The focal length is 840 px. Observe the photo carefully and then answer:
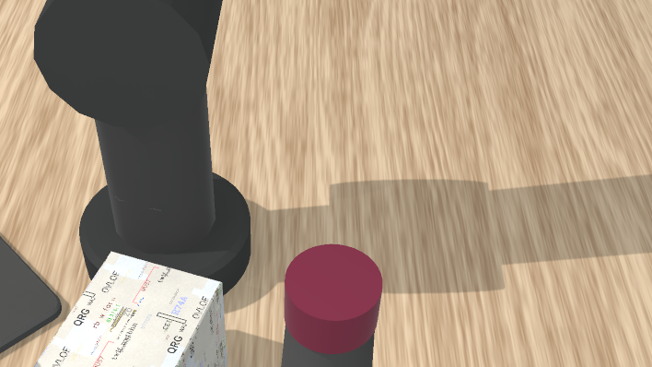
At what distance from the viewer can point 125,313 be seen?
1.406ft

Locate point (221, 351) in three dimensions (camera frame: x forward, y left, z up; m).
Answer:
(0.480, 0.060, -0.096)

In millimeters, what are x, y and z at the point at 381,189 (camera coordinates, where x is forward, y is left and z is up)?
(615, -41, -4)

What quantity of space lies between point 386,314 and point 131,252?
16.4 cm

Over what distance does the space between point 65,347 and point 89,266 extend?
115mm

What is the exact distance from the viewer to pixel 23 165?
0.616 meters

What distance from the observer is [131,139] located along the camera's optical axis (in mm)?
451

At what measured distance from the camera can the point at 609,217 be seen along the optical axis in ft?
1.987

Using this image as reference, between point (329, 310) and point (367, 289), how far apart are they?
14 millimetres

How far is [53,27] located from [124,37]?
32mm

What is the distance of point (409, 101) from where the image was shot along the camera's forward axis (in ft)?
2.266

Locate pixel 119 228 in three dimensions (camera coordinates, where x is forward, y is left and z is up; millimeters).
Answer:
(518, 127, -27)

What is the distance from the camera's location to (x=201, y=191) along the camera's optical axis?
0.498 metres

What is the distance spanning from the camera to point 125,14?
381mm

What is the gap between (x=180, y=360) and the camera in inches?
16.16

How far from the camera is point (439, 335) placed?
52.4 centimetres
